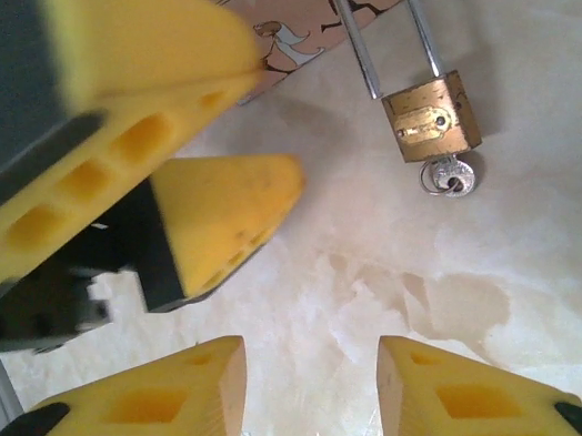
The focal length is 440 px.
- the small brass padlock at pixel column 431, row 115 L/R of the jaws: right
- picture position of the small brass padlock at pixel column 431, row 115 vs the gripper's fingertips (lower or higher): higher
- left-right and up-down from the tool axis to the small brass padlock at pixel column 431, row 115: 40 millimeters right / 33 millimeters up
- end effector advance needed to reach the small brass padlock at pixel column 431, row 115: 71 millimeters
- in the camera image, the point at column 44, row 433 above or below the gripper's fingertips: below
